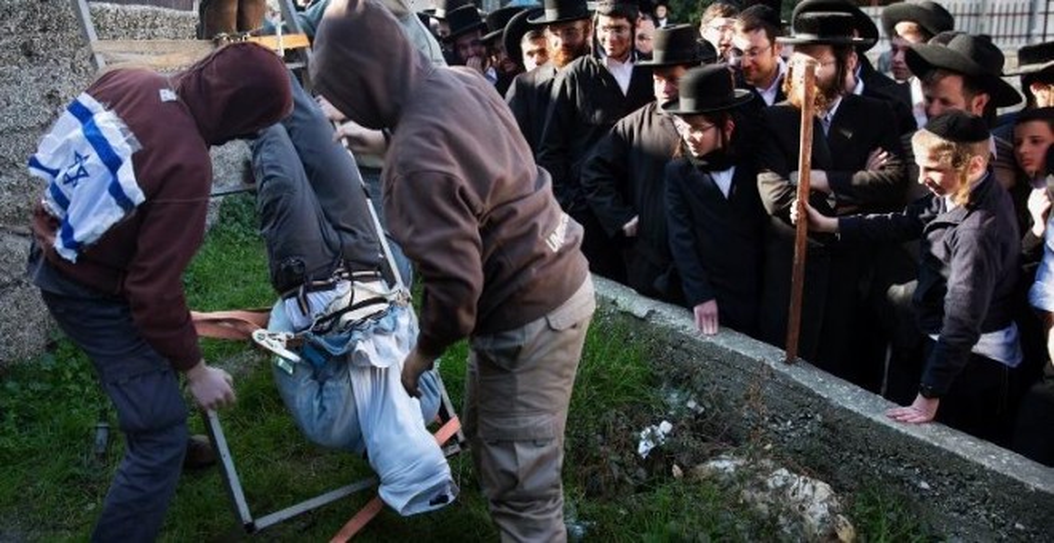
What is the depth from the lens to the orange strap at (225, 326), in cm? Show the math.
Edge pixels: (192, 321), (269, 318)
Physical size across the view ≈ 27.6 cm
Apparent size = √((269 − 192)² + (321 − 318)²) = 77 px
Focal length ≈ 940 px
Depth = focal length × physical size / apparent size = 940 × 27.6 / 77 = 336.9 cm
